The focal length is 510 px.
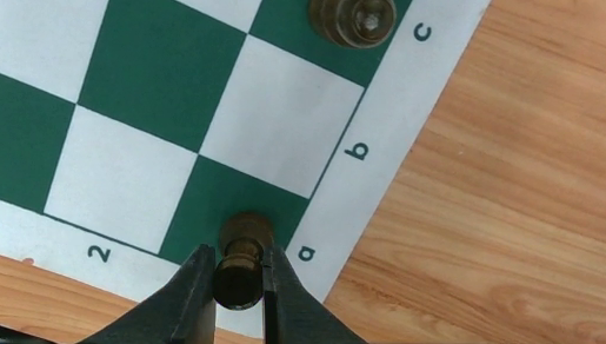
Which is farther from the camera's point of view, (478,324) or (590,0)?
(478,324)

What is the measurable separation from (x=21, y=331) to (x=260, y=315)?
0.266ft

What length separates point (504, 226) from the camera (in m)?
0.171

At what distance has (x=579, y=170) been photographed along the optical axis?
0.167 m

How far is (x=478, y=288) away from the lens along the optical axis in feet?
0.583

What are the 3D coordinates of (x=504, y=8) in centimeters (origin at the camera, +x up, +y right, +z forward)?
(4.5, 5.5, 14.6)

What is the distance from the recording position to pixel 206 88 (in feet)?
0.465

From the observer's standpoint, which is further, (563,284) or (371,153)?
(563,284)

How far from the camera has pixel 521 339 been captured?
188mm

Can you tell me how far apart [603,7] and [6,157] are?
6.89 inches

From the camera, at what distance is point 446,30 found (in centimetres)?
14.5

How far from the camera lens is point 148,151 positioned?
0.146 meters

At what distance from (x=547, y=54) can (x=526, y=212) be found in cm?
5.0

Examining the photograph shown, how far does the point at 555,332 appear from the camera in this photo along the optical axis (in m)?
0.189

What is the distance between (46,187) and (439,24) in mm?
123

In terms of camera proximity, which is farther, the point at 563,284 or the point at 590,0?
the point at 563,284

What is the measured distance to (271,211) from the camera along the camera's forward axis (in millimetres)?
157

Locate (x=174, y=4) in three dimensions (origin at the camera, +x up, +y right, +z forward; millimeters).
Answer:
(44, -34, 133)

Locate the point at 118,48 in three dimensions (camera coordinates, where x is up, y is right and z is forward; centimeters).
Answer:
(3.3, -5.0, 13.5)

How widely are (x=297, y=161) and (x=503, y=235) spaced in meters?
0.074

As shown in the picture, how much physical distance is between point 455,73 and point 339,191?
48 mm

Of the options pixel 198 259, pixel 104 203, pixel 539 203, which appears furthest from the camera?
pixel 539 203

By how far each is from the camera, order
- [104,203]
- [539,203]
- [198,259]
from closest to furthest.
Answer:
[198,259], [104,203], [539,203]
